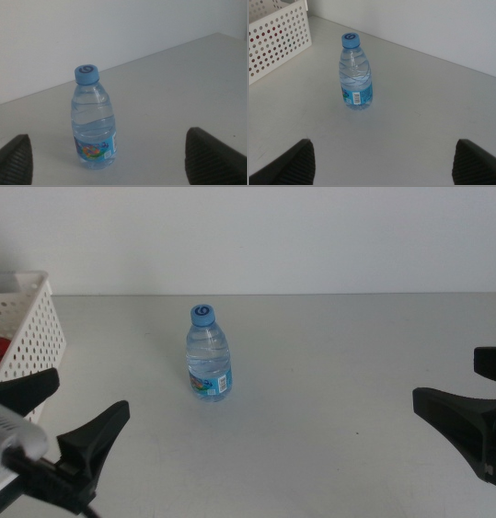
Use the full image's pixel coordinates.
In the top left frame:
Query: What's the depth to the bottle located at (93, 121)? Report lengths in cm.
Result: 35.1 cm
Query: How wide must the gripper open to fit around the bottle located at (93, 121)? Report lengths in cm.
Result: 6.2 cm
